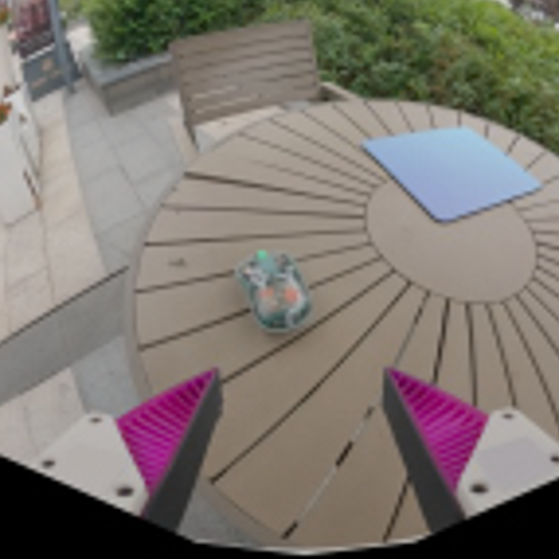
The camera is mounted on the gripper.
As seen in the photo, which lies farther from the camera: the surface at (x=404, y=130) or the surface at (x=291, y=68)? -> the surface at (x=291, y=68)
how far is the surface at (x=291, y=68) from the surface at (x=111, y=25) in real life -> 2.53 meters
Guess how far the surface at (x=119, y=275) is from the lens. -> 1.39 meters
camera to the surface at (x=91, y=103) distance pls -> 2.85 meters
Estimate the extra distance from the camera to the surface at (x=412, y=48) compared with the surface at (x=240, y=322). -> 1.38 meters
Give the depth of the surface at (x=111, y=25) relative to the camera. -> 2.15 meters
